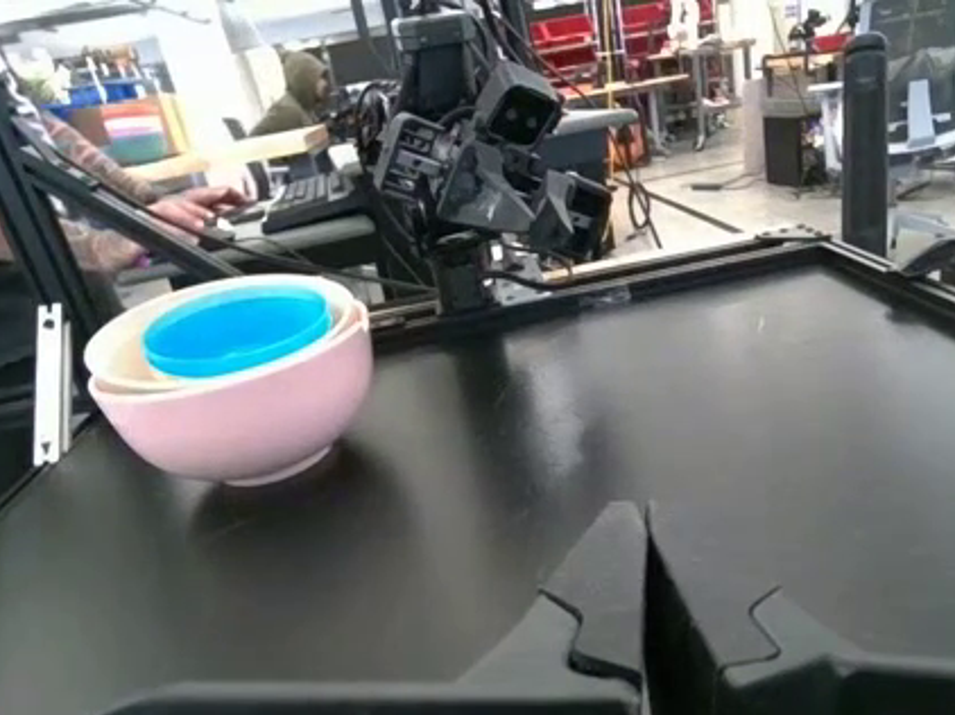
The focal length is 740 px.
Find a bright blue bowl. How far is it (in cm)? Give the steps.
Pixel: (234, 329)
Opposite edges: (146, 349), (328, 312)
Span in the image = √((328 - 146)² + (349 - 312)²) = 186 px
Physical span ≈ 13.4 cm
Depth = focal length × physical span / span in the image = 740 × 13.4 / 186 = 53.3 cm
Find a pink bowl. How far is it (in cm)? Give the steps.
Pixel: (238, 431)
Opposite edges: (130, 445), (370, 377)
Span in the image = √((370 - 130)² + (445 - 377)²) = 249 px
Physical span ≈ 16.2 cm
Depth = focal length × physical span / span in the image = 740 × 16.2 / 249 = 48.1 cm
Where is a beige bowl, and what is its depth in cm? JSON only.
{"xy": [118, 363], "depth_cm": 50.0}
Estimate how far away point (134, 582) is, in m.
0.432
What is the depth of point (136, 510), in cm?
52.7
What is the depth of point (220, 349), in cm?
57.5
